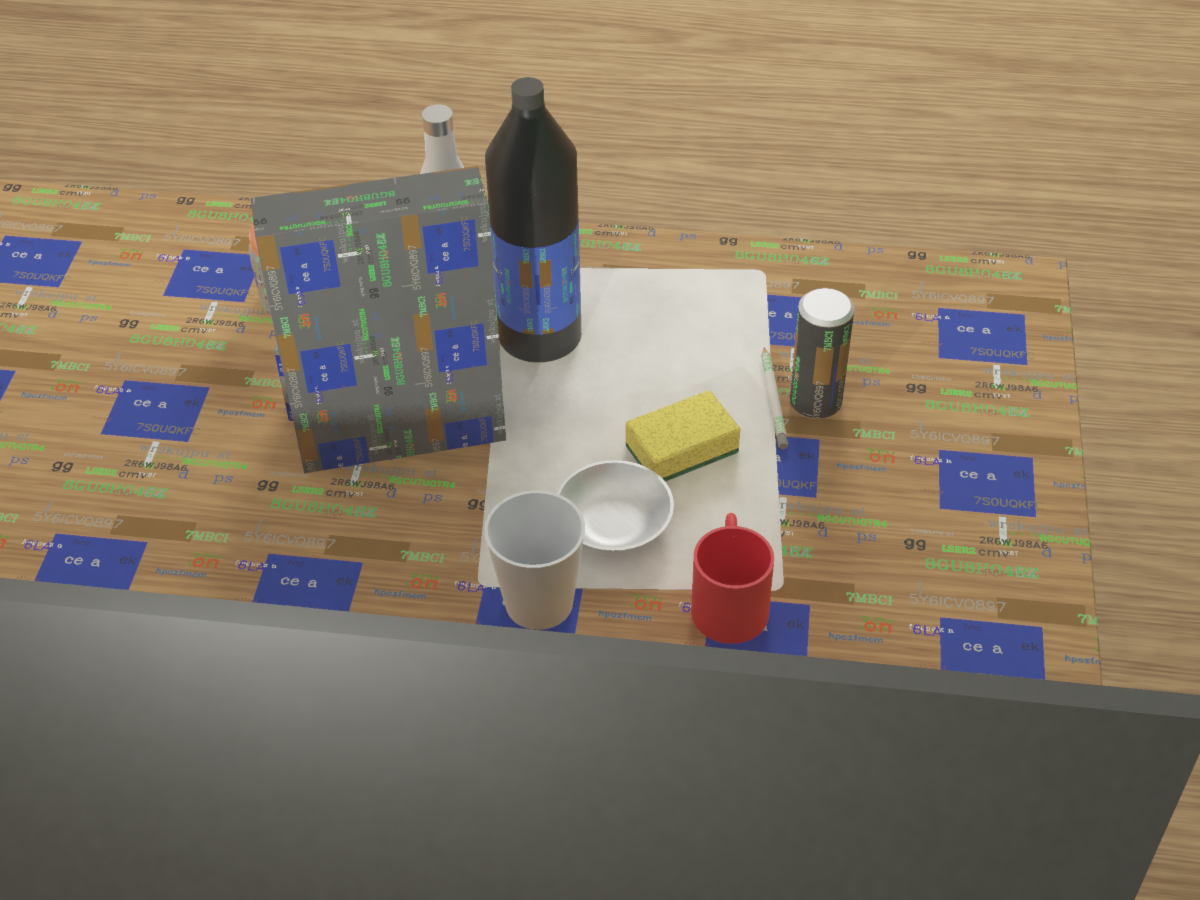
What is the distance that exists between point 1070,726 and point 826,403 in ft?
1.848

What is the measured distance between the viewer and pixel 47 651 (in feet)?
4.231

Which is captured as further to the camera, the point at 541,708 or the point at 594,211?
the point at 594,211

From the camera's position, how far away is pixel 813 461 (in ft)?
5.487

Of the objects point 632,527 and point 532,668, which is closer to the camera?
point 532,668

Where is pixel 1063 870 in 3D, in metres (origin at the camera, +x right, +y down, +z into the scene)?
(0.361, 0.327, 1.330)

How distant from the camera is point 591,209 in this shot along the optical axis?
297.2cm

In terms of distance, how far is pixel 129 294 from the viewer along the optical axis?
1.851 m

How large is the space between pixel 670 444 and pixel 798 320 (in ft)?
0.560

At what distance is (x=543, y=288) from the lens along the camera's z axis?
1.696m

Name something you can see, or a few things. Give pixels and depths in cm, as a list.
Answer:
- pen (774, 400): 171.5 cm
- box (384, 316): 154.4 cm

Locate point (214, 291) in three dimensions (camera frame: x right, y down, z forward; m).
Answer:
(-0.418, -0.172, 1.852)

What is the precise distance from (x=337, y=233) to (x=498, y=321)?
0.331 metres

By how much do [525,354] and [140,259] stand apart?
1.517 ft

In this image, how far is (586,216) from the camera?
2960 millimetres

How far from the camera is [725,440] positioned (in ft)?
5.433

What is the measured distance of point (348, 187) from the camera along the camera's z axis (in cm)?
149.2

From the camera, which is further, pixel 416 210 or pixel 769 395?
pixel 769 395
